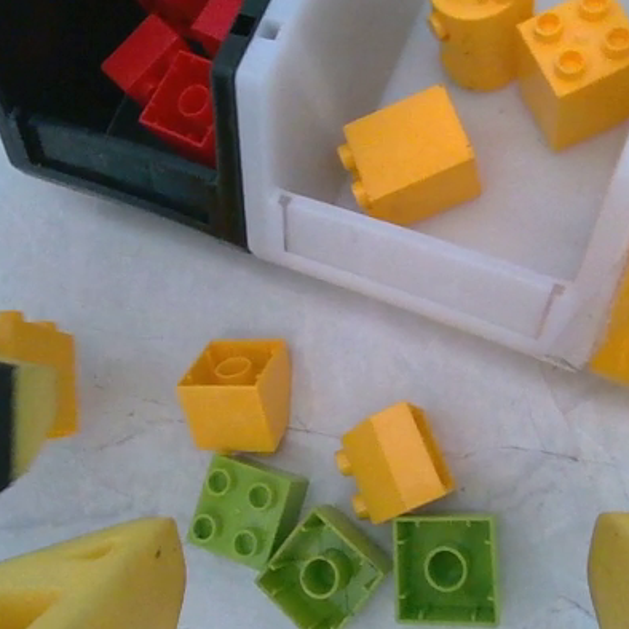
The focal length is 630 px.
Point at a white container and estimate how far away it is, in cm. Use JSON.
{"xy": [312, 85], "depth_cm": 20.3}
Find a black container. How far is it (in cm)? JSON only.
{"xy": [47, 10], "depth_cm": 24.4}
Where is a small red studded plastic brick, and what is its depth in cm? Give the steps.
Location: (178, 114)
Edges: (173, 60), (179, 152)
Apparent size = sqrt((179 - 173)^2 + (152 - 60)^2) = 92 px
Physical size ≈ 3.6 cm
Depth = focal length * physical size / apparent size = 630 * 3.6 / 92 = 24.7 cm
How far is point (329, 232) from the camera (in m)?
0.205
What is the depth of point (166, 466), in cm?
24.6
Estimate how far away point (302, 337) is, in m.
0.246
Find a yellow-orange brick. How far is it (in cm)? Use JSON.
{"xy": [581, 53], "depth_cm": 19.7}
